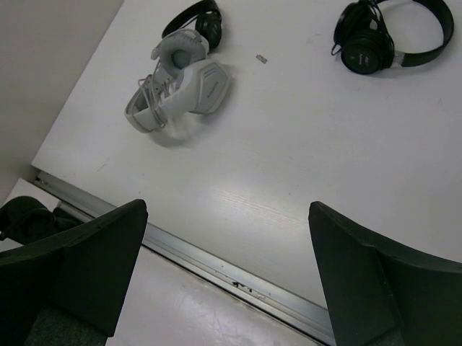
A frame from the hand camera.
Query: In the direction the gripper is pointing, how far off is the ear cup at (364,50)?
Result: 34.2 centimetres
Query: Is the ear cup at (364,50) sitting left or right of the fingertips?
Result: right
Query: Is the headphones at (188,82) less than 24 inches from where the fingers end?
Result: yep
